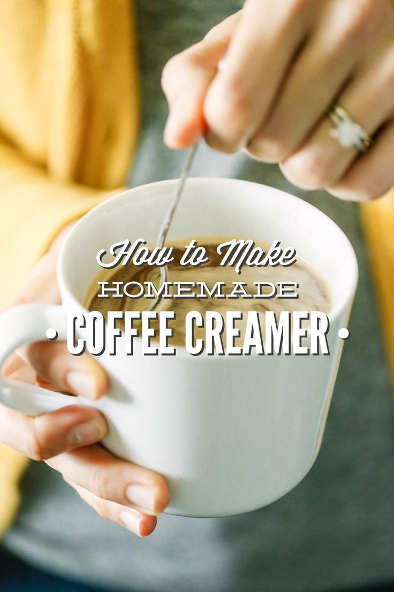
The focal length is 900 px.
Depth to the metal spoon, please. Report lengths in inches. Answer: 10.9 inches.
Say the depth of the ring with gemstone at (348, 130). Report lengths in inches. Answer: 10.3 inches.
